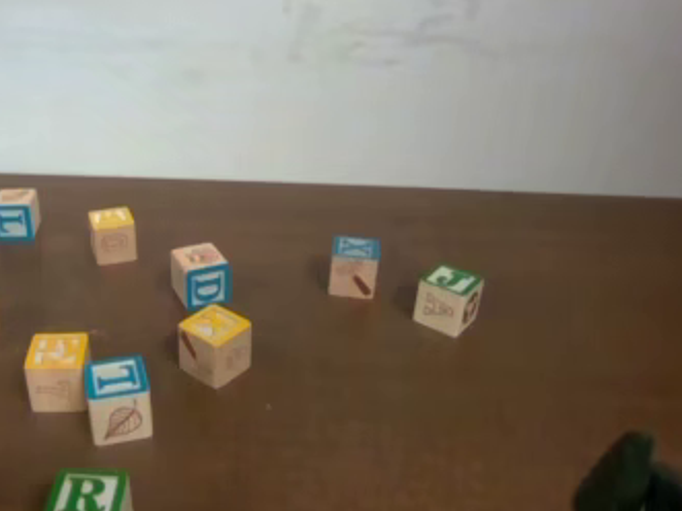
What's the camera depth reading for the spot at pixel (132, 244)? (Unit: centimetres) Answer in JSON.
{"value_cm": 47.5}
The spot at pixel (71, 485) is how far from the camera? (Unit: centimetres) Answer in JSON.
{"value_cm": 25.9}
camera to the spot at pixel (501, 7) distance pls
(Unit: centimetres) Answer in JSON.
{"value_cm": 56.8}
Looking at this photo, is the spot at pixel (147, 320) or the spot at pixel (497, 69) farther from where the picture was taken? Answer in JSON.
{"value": "spot at pixel (497, 69)"}
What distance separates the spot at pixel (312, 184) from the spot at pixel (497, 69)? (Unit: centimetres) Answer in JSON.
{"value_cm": 18.4}
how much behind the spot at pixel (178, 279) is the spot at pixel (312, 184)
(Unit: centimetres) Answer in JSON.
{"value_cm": 20.1}
